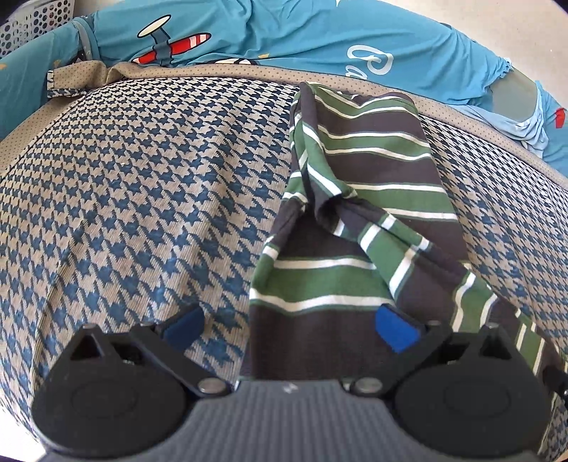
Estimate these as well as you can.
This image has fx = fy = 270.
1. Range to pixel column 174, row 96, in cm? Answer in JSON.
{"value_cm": 30.4}
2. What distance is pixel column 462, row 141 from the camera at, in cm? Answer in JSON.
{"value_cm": 32.7}
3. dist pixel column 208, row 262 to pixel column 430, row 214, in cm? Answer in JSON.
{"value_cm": 18.6}
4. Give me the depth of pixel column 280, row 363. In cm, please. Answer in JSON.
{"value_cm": 13.1}
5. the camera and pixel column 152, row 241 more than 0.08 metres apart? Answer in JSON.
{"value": true}
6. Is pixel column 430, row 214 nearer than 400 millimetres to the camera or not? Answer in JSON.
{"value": true}
